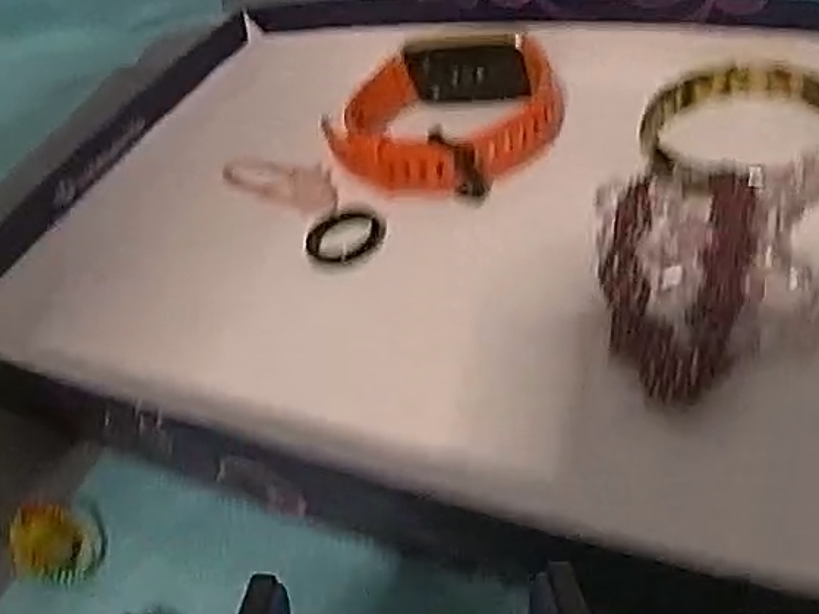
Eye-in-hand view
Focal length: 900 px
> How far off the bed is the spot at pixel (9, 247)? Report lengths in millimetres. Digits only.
23
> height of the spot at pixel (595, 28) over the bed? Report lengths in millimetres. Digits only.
15
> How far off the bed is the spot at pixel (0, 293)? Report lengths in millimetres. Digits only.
16
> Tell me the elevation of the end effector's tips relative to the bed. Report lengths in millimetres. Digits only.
33
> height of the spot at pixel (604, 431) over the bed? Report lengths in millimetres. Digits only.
0
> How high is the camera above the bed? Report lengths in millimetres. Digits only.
147
